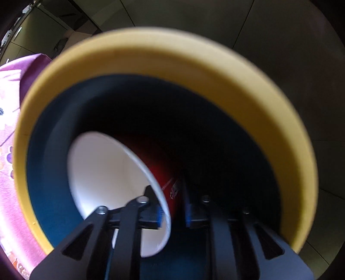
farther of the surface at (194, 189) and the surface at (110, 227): surface at (194, 189)
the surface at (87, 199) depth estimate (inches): 5.0
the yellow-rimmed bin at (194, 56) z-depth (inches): 1.6
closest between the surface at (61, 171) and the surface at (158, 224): surface at (158, 224)
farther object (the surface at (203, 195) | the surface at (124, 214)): surface at (203, 195)
